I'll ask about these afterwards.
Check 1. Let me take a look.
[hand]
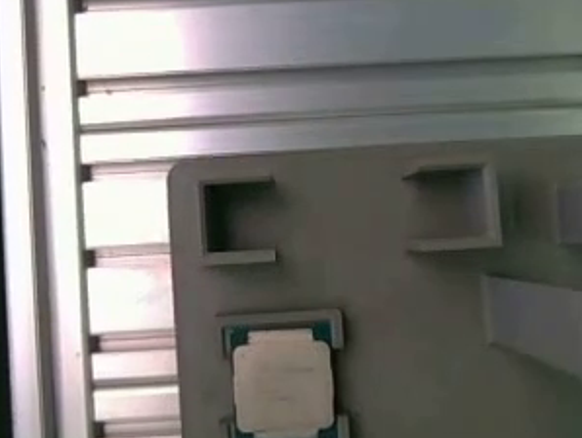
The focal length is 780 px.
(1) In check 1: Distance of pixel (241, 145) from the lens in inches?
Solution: Roughly 14.4 inches.
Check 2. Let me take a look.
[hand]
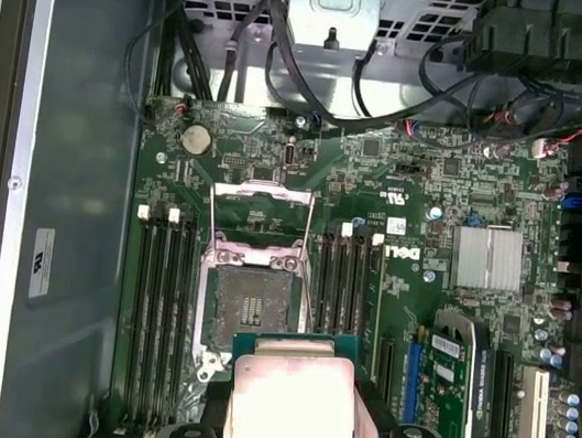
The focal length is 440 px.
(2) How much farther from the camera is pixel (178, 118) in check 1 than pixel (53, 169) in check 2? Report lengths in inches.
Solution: 6.9 inches.
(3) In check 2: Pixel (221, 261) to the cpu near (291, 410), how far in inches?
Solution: Roughly 6.2 inches.
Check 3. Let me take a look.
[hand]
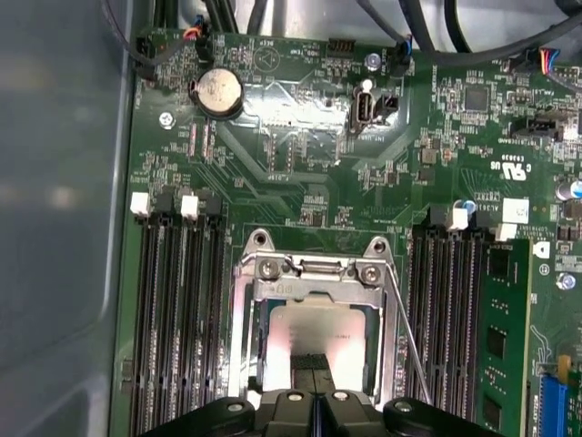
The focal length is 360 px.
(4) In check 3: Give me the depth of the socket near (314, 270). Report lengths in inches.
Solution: Roughly 6.4 inches.
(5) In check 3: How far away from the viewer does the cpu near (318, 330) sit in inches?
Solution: Roughly 6.3 inches.
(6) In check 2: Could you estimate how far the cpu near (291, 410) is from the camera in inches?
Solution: Roughly 5.9 inches.
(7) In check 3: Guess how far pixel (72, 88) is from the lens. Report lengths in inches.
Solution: Roughly 4.8 inches.
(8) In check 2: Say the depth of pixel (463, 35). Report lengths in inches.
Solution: Roughly 12.1 inches.
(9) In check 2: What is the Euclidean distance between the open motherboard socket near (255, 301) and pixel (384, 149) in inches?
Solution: Roughly 5.5 inches.
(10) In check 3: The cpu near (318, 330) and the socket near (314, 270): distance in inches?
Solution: Roughly 1.1 inches.
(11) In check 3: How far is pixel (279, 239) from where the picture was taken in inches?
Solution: Roughly 6.6 inches.
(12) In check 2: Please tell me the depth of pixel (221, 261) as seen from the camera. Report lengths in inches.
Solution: Roughly 11.6 inches.
